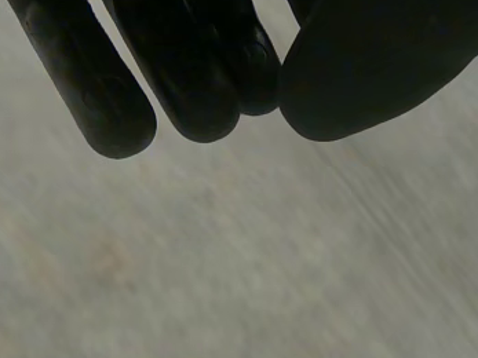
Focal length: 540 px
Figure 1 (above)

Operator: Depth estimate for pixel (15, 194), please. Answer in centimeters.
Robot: 54.2 centimetres.
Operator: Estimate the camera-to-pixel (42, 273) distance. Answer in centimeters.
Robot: 52.7 centimetres.
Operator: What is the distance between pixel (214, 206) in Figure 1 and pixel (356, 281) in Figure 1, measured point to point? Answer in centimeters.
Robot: 16.2 centimetres.
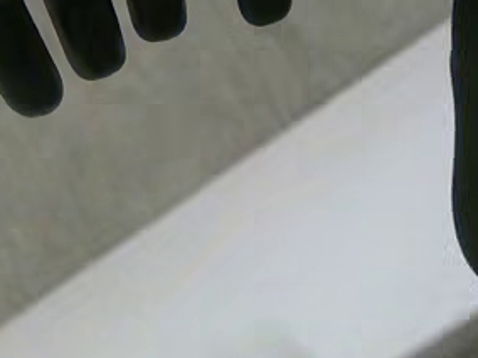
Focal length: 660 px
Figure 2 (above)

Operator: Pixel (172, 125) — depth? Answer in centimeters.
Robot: 66.4 centimetres.
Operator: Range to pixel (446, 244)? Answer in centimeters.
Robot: 37.6 centimetres.
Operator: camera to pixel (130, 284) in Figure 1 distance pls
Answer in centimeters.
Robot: 53.0 centimetres.
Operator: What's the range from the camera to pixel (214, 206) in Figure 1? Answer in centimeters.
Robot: 55.2 centimetres.
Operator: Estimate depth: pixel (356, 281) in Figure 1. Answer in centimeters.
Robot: 54.5 centimetres.
